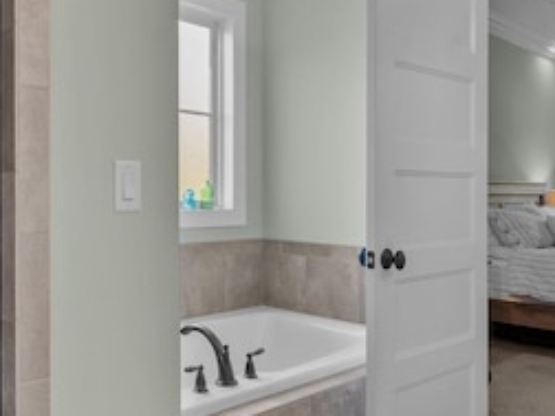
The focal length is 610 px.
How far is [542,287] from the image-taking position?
202 inches

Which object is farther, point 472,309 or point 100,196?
point 472,309

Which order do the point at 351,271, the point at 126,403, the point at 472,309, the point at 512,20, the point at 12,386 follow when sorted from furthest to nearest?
1. the point at 512,20
2. the point at 351,271
3. the point at 472,309
4. the point at 126,403
5. the point at 12,386

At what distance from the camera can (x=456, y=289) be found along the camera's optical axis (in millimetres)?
2533

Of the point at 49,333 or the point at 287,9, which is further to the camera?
the point at 287,9

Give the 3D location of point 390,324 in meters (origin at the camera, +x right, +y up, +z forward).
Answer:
(0.35, -0.39, 2.14)

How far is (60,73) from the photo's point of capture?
1264mm

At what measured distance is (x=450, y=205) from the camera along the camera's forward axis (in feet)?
8.12

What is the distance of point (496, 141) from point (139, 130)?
5540mm

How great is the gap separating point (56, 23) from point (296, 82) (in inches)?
85.2

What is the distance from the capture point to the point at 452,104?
249 cm

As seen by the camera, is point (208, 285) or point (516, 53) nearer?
point (208, 285)

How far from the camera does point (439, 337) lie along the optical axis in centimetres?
242

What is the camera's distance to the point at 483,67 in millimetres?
2664

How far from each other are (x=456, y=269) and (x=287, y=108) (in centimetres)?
130

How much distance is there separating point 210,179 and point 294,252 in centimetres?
58

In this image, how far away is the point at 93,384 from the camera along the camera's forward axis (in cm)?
134

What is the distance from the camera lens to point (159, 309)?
149 cm

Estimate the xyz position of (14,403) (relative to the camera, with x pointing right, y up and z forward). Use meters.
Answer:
(-0.55, -0.41, 1.19)

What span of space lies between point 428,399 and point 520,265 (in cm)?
322

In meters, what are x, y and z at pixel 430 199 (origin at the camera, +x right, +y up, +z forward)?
(0.52, 0.03, 2.36)

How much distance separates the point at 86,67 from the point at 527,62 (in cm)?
657

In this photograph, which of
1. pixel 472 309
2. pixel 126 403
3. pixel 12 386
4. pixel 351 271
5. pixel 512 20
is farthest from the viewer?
pixel 512 20
